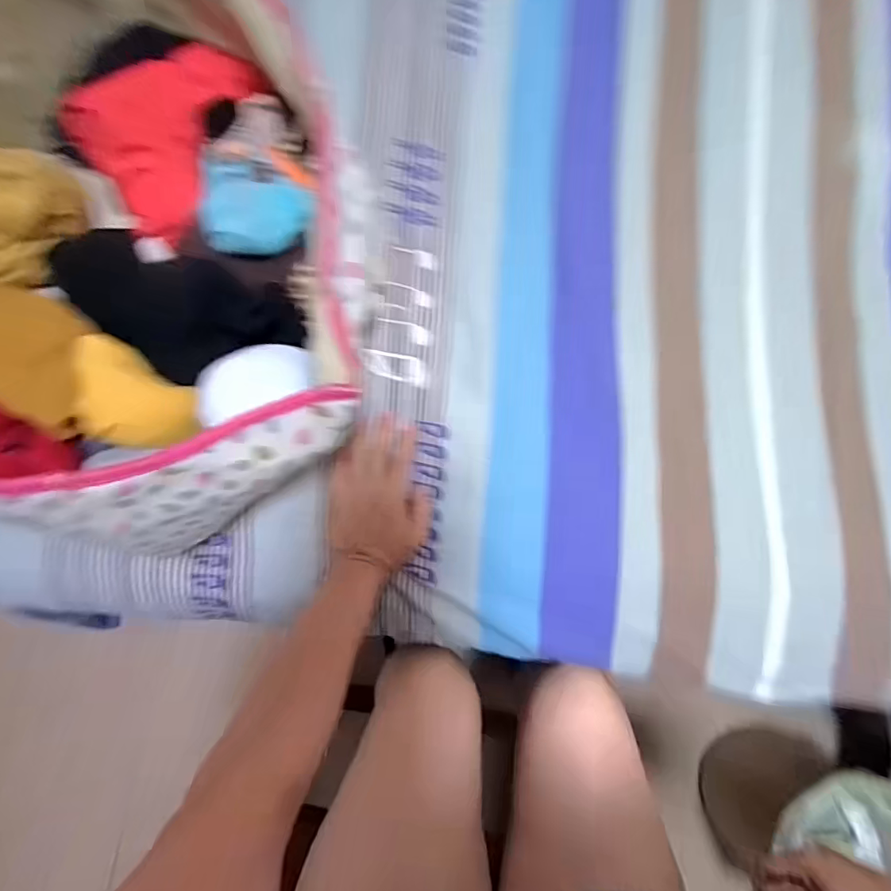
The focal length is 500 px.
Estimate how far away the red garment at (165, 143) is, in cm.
39.6
